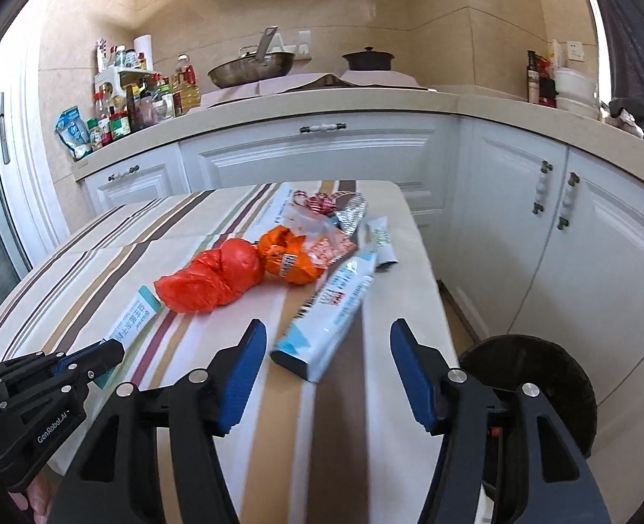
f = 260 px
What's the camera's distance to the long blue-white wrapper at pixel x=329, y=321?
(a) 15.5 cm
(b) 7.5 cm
(a)
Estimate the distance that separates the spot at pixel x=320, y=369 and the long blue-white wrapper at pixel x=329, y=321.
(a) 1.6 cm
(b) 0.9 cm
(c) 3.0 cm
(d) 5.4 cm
(c)
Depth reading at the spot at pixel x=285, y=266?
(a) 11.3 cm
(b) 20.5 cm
(b)
